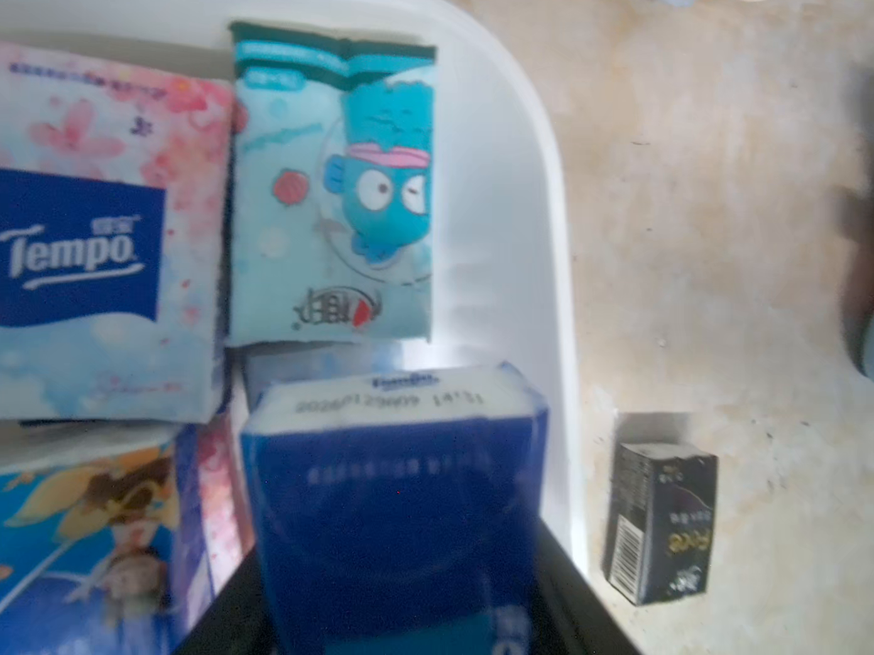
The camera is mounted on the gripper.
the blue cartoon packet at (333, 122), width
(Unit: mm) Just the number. 49
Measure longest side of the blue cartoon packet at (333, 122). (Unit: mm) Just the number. 72
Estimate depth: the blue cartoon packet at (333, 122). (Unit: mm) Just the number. 106
